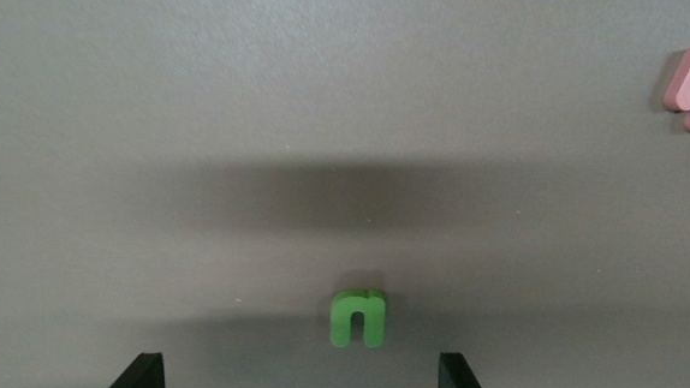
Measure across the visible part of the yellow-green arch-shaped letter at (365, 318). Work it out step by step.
Real span ~ 2.3 cm
Endpoints: (331, 318), (385, 318)
Apparent span = 385 - 331 = 54 px
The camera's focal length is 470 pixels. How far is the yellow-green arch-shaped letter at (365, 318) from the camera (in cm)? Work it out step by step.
Depth = focal length * real span / apparent span = 470 * 2.3 / 54 = 20.0 cm
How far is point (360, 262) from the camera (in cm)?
20.2
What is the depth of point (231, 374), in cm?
21.0
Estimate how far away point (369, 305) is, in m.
0.198
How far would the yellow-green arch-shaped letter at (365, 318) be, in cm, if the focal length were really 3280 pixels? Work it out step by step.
Depth = focal length * real span / apparent span = 3280 * 2.3 / 54 = 139.7 cm
